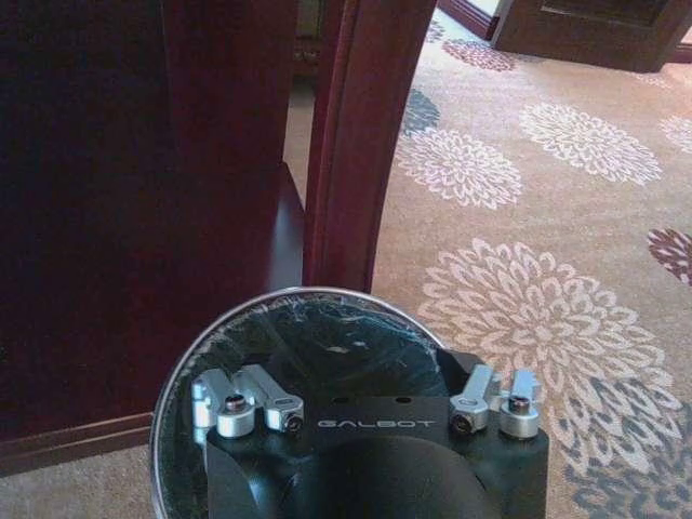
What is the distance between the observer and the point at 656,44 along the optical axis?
1789 millimetres

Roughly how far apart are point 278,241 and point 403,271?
0.232 m

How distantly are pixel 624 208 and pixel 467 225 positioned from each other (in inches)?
18.48

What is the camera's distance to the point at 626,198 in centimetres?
106.5

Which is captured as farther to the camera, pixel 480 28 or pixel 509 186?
pixel 480 28

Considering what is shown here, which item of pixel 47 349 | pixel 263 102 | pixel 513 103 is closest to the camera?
pixel 47 349

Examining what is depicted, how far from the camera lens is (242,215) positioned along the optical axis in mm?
675

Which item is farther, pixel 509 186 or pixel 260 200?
pixel 509 186

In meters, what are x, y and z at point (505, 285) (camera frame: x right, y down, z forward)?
(0.297, 0.043, 0.767)

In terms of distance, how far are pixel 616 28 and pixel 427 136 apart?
1239mm

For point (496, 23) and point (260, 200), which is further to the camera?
point (496, 23)

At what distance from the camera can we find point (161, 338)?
0.508 meters

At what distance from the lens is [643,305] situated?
0.793 meters

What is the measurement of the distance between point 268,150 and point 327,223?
1.239 feet

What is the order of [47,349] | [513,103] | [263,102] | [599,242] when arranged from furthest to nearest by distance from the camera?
[513,103] → [599,242] → [263,102] → [47,349]

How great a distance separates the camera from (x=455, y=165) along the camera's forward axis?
1034 mm

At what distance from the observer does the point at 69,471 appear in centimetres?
45.9

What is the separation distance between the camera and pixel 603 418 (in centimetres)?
60.7

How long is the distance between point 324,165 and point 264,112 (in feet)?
1.201

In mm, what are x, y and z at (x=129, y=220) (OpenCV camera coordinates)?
(-315, -62, 623)

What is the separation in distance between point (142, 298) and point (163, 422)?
1.055 ft

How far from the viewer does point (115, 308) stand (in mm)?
523

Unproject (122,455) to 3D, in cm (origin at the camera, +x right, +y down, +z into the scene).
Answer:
(-24.9, 22.1, 47.7)
